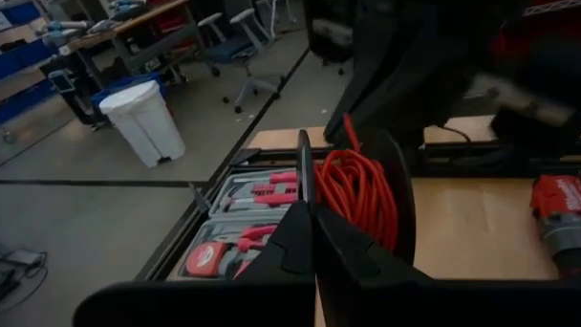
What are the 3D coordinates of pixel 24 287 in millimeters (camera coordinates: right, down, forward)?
(-1626, 756, 1850)

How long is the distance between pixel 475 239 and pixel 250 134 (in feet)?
7.43

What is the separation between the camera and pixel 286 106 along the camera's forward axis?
2796 mm

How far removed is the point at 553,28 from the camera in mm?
1451

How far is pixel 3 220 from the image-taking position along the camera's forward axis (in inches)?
104.05

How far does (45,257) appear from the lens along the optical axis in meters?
2.03

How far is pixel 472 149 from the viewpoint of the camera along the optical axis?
0.51m

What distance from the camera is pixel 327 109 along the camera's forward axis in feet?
8.32

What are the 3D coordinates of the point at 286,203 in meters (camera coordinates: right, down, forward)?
(-0.008, 0.070, 0.545)

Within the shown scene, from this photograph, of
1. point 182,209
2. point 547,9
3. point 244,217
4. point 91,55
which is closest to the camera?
point 244,217

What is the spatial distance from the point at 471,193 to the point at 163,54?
13.227 ft

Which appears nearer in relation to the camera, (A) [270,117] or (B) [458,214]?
(B) [458,214]

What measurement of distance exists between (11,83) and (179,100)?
119.82 inches

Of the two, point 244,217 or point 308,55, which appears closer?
point 244,217

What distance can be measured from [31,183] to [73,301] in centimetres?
215.6

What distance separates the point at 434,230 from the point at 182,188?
79.65 inches

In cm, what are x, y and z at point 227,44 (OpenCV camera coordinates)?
(-60.7, -115.1, 298.4)

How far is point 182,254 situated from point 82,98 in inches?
151.93

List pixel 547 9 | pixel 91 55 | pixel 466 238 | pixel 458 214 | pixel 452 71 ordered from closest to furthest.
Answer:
1. pixel 452 71
2. pixel 466 238
3. pixel 458 214
4. pixel 547 9
5. pixel 91 55

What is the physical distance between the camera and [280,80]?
319.3 centimetres

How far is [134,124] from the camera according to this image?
2372 mm

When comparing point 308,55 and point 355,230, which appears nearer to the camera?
point 355,230

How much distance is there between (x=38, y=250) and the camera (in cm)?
212.8
